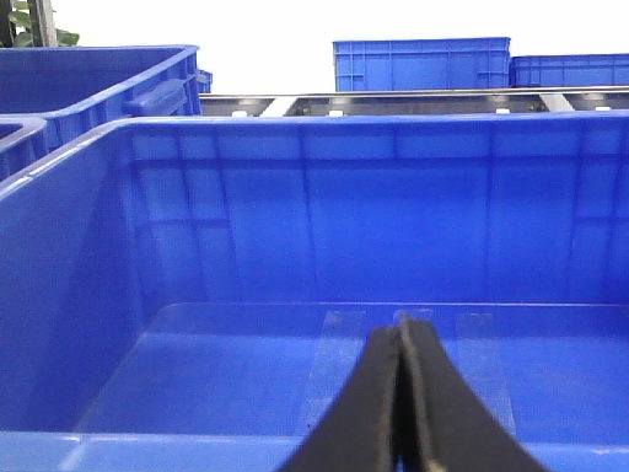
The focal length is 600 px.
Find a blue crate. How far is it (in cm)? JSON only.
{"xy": [444, 64], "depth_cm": 134.3}
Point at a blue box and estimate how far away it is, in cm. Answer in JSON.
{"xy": [200, 268], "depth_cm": 48.1}
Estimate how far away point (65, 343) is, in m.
0.368
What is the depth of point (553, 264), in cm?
46.1
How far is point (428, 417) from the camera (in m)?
0.081
